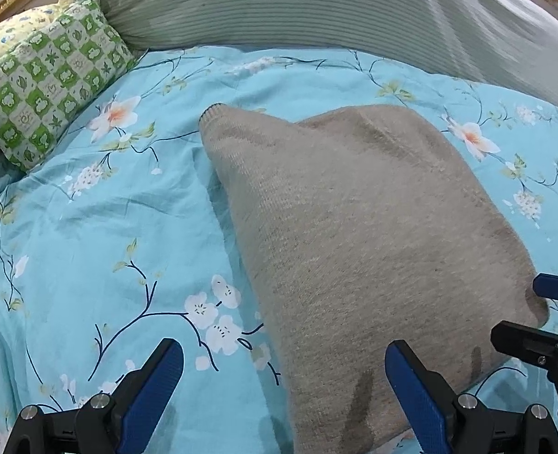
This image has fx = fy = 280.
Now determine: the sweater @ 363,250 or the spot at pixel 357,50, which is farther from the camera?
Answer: The spot at pixel 357,50 sits farther back.
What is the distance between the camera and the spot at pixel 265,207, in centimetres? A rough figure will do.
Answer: Roughly 21 centimetres.
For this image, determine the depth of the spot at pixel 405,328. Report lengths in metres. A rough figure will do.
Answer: It's 0.14 metres away.
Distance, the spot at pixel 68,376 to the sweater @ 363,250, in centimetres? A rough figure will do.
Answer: Straight line: 25 centimetres.
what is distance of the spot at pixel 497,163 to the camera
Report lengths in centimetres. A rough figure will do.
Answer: 37 centimetres or so.
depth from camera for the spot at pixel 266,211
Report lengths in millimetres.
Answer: Roughly 205 millimetres from the viewpoint.
